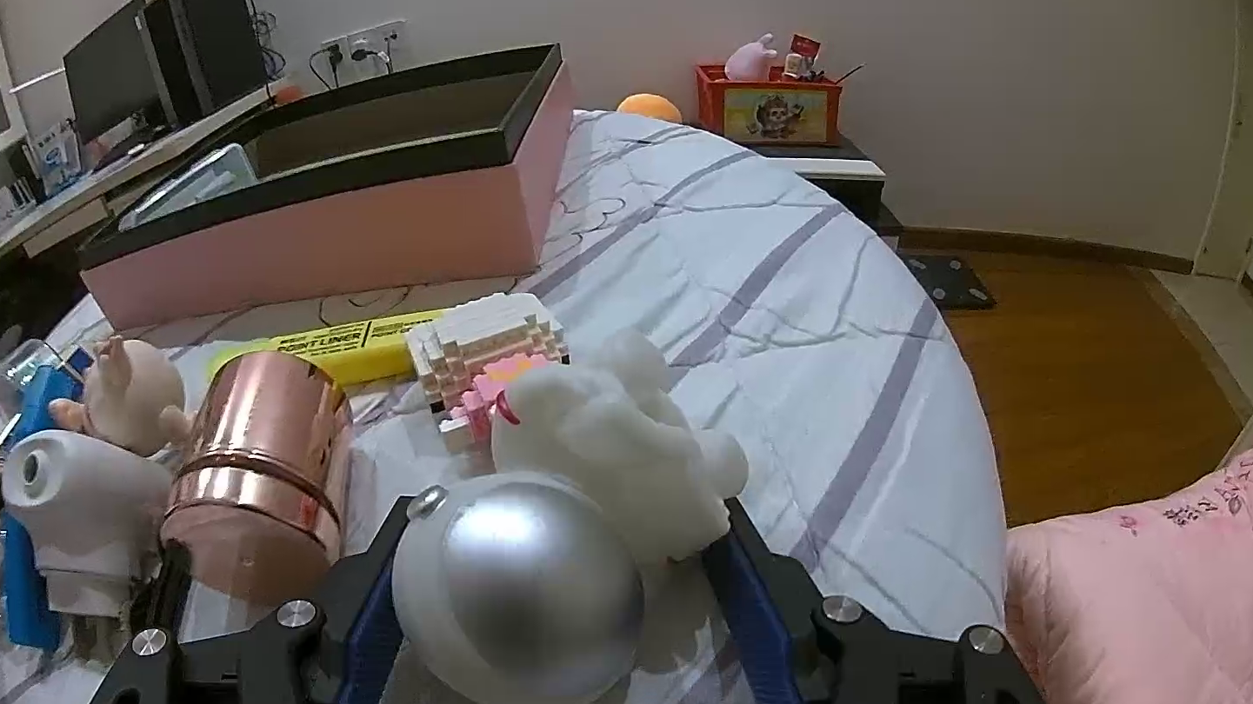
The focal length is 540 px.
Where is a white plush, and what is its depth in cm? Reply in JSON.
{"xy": [619, 439], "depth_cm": 9.0}
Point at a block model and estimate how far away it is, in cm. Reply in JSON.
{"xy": [489, 348], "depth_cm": 13.6}
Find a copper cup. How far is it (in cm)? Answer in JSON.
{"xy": [267, 474], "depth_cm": 10.2}
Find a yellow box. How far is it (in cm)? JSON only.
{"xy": [332, 348], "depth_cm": 16.5}
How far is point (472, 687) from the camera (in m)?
0.070
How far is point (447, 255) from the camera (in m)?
0.201
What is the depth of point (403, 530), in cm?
9.2
